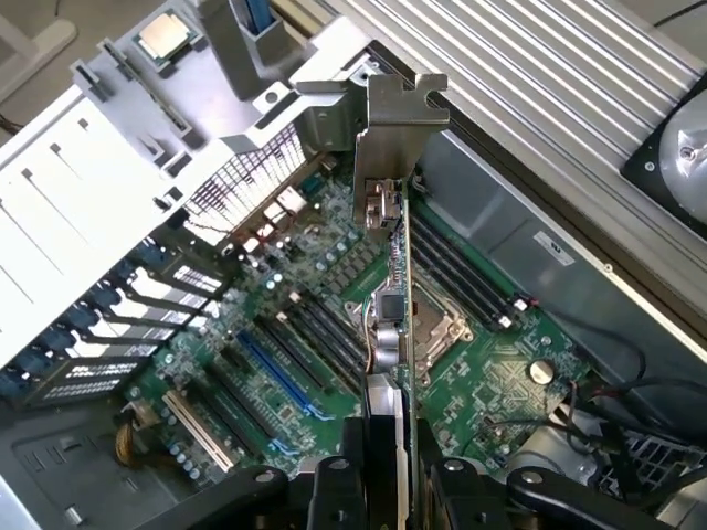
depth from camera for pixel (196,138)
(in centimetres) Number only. 44.3
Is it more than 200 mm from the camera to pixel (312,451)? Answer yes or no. Yes.
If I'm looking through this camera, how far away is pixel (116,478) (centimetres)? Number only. 31.5
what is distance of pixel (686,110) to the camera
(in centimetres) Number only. 41.8
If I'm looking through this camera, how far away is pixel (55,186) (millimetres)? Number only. 464
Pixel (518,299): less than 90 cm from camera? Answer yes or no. Yes.
